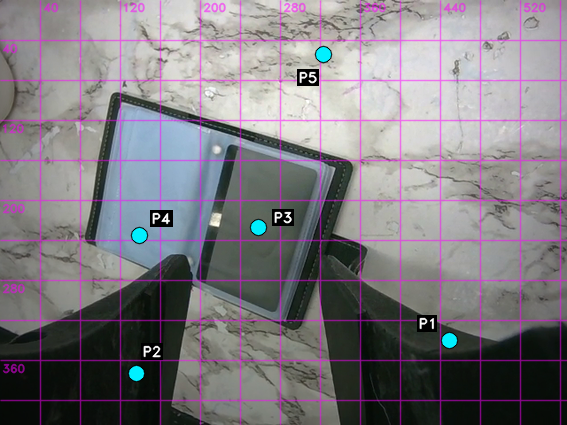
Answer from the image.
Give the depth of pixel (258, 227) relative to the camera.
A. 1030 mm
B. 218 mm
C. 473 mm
B. 218 mm

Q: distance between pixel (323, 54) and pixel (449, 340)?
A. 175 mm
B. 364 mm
A. 175 mm

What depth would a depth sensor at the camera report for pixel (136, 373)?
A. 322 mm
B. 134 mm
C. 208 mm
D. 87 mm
D. 87 mm

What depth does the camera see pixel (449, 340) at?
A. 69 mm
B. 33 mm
A. 69 mm

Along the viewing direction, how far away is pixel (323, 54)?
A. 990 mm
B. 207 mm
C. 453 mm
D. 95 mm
B. 207 mm

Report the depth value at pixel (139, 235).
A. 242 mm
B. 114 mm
A. 242 mm

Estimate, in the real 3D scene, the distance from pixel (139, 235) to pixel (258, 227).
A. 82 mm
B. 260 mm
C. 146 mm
A. 82 mm

